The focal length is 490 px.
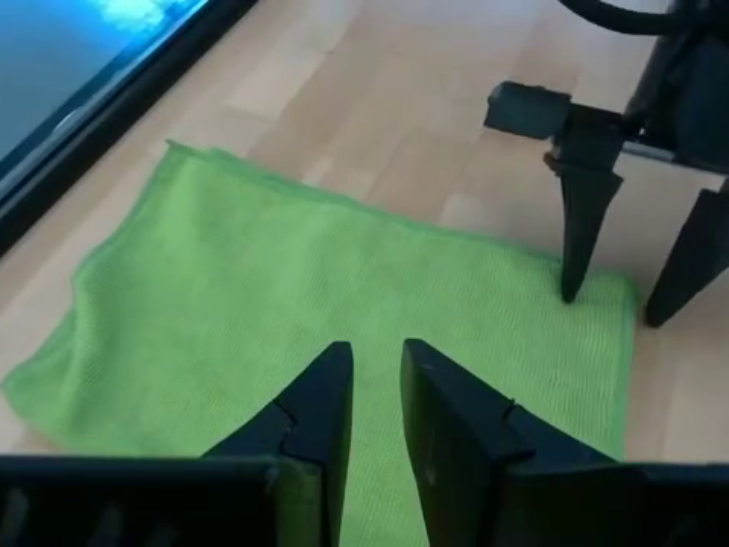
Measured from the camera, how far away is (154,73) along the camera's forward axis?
37.9 centimetres

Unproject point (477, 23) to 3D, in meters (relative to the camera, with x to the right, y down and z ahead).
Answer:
(0.097, -0.217, 0.433)

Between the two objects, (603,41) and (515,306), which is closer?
(515,306)

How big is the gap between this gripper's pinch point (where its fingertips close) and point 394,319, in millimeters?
163

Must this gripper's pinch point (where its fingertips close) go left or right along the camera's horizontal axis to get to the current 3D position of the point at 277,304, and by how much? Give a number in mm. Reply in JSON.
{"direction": "left", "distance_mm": 53}

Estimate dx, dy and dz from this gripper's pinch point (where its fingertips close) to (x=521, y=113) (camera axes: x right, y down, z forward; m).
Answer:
(0.071, -0.096, 0.129)

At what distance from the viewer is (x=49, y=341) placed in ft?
0.876

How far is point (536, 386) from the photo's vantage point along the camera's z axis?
0.251 m

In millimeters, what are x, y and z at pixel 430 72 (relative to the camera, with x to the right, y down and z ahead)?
(52, -160, 396)

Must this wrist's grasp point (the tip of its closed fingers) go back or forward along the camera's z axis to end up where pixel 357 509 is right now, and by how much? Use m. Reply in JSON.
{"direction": "forward", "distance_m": 0.109}

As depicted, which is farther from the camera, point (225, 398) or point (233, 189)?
point (233, 189)

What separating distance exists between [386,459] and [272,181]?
19.5cm

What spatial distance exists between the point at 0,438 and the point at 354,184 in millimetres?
248

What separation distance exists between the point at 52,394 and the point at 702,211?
344 mm

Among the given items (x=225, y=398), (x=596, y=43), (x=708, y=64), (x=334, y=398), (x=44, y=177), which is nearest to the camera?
(x=334, y=398)

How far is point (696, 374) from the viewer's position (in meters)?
0.255

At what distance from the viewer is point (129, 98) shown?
0.363 m

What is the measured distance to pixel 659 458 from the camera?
0.763 feet

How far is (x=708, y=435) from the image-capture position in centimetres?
23.8

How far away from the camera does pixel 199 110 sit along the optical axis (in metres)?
0.376

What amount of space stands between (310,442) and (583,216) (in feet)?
0.753

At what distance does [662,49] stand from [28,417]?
1.160 feet

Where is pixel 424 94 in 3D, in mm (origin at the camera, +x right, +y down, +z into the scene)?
(45, -136, 380)

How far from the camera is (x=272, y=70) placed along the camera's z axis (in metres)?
0.403

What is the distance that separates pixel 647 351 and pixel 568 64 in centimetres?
24.6

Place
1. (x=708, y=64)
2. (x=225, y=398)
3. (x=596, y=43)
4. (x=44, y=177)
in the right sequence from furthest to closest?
(x=596, y=43), (x=44, y=177), (x=225, y=398), (x=708, y=64)

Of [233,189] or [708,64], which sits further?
[233,189]
